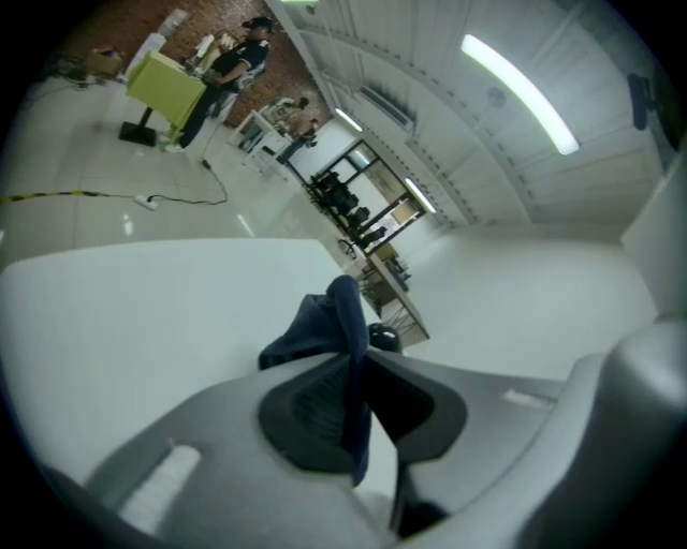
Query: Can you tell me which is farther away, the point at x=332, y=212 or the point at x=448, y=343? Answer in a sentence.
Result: Between the point at x=448, y=343 and the point at x=332, y=212, the one that lies farther from the camera is the point at x=332, y=212.
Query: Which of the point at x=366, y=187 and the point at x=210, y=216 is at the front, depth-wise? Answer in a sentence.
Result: Looking at the point at x=366, y=187 and the point at x=210, y=216, what sits nearer the lens is the point at x=210, y=216.
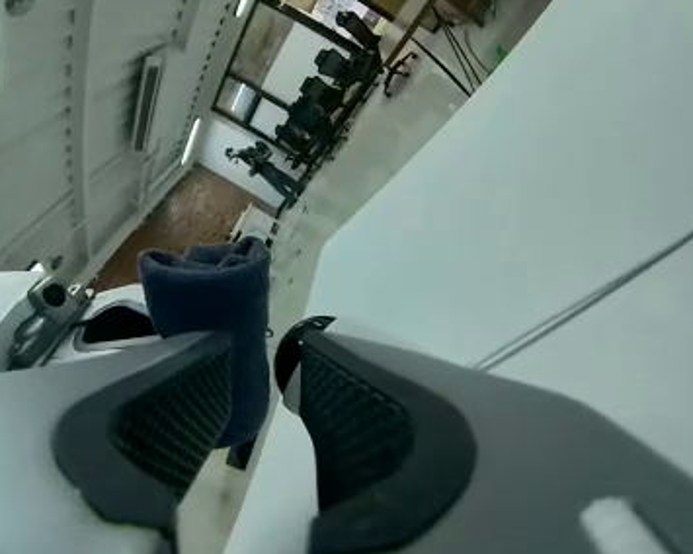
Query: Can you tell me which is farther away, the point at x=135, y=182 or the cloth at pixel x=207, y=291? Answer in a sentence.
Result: Between the cloth at pixel x=207, y=291 and the point at x=135, y=182, the one that lies farther from the camera is the point at x=135, y=182.
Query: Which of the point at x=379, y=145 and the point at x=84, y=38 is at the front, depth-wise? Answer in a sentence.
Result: Looking at the point at x=379, y=145 and the point at x=84, y=38, what sits nearer the lens is the point at x=84, y=38.
